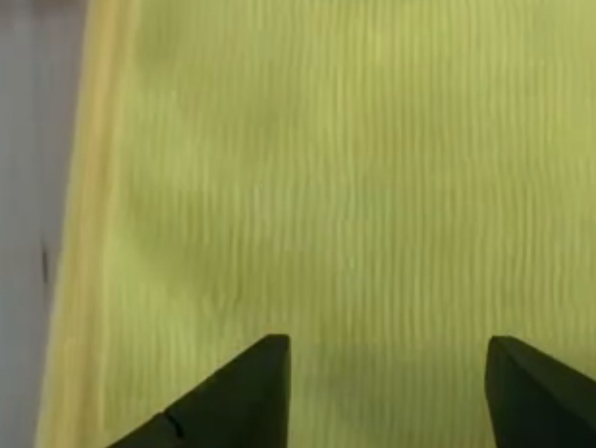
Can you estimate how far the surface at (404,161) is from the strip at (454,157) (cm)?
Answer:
1.0cm
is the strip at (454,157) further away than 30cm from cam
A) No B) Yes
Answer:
A
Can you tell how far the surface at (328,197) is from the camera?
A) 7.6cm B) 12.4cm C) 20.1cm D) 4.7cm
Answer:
B
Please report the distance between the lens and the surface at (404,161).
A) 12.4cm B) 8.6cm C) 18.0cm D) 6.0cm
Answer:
A
